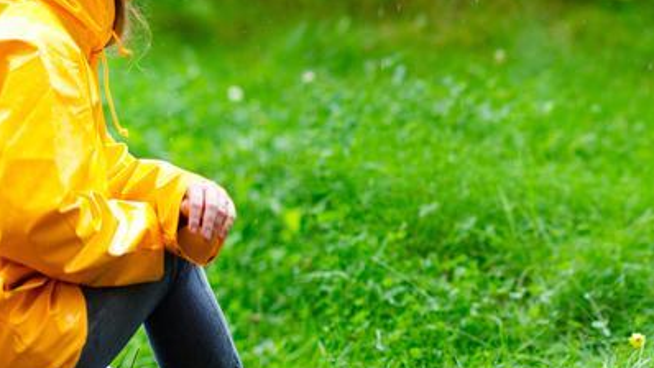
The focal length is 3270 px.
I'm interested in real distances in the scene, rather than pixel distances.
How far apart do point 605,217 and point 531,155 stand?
1.49m

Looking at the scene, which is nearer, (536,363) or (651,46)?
(536,363)

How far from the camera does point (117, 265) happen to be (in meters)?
7.35

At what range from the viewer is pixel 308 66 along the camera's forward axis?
54.9ft

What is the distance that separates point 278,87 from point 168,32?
7.43 ft

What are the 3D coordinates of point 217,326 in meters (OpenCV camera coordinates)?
(-0.27, 0.35, 8.17)

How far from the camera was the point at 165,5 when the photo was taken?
18.5m

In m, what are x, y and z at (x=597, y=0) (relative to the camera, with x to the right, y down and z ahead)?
(1.47, -1.00, 17.76)

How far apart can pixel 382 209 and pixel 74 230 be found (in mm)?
5494

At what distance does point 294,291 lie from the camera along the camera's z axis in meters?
12.1

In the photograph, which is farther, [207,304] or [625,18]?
[625,18]

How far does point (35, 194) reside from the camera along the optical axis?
6.96 m

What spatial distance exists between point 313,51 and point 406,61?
2.10ft

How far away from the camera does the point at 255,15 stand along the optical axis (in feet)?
59.9

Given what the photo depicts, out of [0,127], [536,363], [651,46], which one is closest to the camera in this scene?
[0,127]

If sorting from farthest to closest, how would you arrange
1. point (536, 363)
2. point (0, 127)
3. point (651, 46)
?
point (651, 46) → point (536, 363) → point (0, 127)

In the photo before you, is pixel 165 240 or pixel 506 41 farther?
pixel 506 41

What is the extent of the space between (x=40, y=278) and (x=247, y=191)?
5758 mm

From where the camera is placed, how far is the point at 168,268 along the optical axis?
7827 mm

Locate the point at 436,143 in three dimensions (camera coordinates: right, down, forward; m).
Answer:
(0.46, -0.17, 13.77)

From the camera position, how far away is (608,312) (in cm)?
1114

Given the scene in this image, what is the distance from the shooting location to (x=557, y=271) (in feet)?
37.9

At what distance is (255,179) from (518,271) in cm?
180
